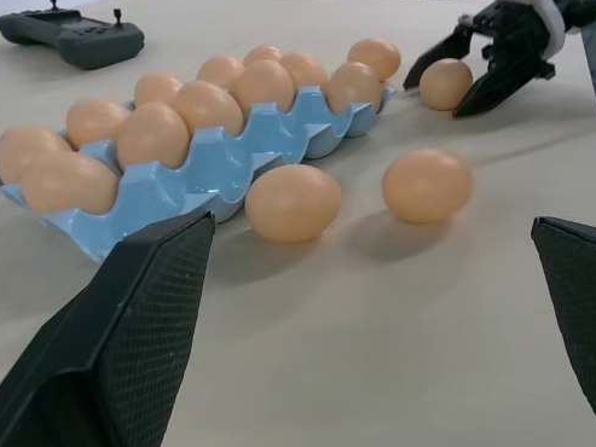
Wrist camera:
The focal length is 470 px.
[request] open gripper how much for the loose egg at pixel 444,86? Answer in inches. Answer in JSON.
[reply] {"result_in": 1.4}
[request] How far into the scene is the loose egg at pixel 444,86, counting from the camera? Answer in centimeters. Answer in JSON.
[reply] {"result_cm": 36.5}
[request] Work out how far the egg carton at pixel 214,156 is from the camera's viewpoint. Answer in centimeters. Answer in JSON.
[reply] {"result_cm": 26.5}
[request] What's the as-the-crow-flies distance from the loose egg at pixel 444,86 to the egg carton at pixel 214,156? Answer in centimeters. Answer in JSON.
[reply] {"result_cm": 19.3}
